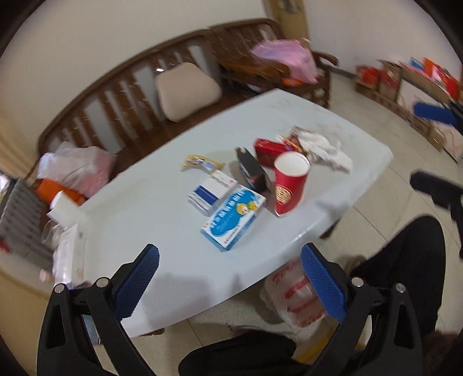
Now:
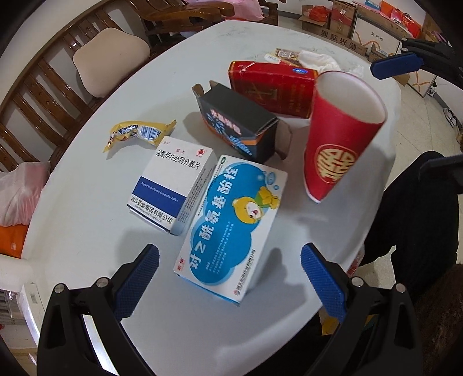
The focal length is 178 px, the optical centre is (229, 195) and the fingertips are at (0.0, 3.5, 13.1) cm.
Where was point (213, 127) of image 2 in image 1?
[241, 171]
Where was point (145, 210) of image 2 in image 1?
[198, 199]
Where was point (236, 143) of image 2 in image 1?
[248, 180]
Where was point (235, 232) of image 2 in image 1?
[234, 216]
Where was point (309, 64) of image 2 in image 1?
[304, 141]
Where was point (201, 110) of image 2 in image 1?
[238, 161]
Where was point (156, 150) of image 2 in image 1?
[211, 175]
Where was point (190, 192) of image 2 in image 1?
[221, 197]
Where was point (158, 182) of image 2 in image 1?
[208, 189]
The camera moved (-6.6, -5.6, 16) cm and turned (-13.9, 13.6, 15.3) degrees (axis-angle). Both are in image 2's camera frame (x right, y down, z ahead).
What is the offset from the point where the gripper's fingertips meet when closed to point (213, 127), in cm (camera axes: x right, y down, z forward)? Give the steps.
Same point in image 1: (241, 171)
Lens distortion: small
Corrected for the turn = (241, 171) rotated by (13.9, -13.6, -15.3) degrees = (185, 127)
Shift in x = 185 − 213 = -28 px
Pixels from centre = 185 − 229 = -44 px
Depth = (focal length × move right − pixels from centre × move ahead) ÷ shift = (178 × (-6.6) − (-44) × 16) ÷ (-28) = (-1174.8 − (-704)) ÷ (-28) = -470.8 ÷ (-28) = 16.8 cm
Right of the camera ≈ -1.5 cm
Down from the camera ≈ -6.7 cm
From the fingertips = (right, down, depth) − fingertips = (-1.5, -6.7, 16.8) − (0.0, 3.5, 13.1) = (-1.5, -10.2, 3.7) cm
Between the fingers? no
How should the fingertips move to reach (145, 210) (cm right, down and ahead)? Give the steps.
Same point in image 1: (198, 199)
Lens distortion: small
Corrected for the turn = (198, 199) rotated by (13.9, -13.6, -15.3) degrees = (147, 169)
Shift in y = 169 − 210 = -41 px
Pixels from centre = 169 − 195 = -26 px
Depth = (focal length × move down − pixels from centre × move ahead) ÷ shift = (178 × (-5.6) − (-26) × 16) ÷ (-41) = (-996.8 − (-416)) ÷ (-41) = -580.8 ÷ (-41) = 14.2 cm
Right of the camera ≈ -7.3 cm
Down from the camera ≈ 1.3 cm
From the fingertips = (right, down, depth) − fingertips = (-7.3, 1.3, 14.2) − (0.0, 3.5, 13.1) = (-7.3, -2.2, 1.1) cm
Between the fingers? no
